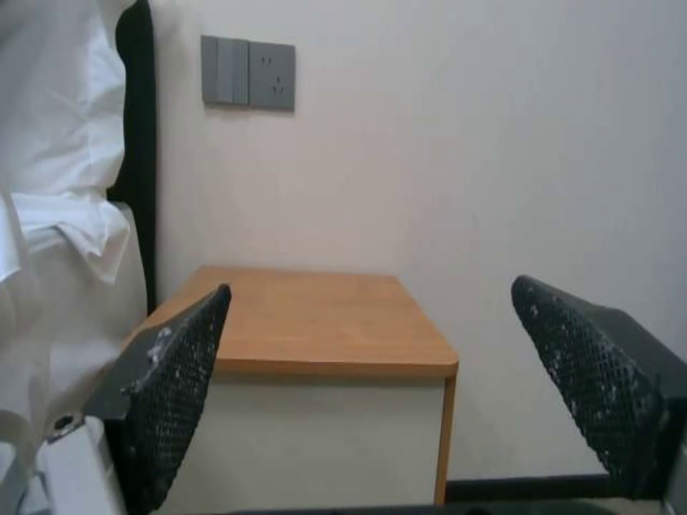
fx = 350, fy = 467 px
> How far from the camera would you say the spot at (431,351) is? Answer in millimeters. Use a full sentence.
The z-distance from the camera to the spot at (431,351) is 445 millimeters.
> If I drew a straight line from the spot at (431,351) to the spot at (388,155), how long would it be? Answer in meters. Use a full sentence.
A straight line from the spot at (431,351) to the spot at (388,155) would be 0.368 meters long.
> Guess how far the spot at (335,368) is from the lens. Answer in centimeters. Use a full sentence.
Along the camera's viewing axis, the spot at (335,368) is 40.4 centimeters out.
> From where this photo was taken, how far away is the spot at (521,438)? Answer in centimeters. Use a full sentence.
The z-distance from the camera to the spot at (521,438) is 88.2 centimeters.
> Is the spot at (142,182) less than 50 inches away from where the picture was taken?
Yep.
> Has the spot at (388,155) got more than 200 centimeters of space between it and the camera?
Nope.
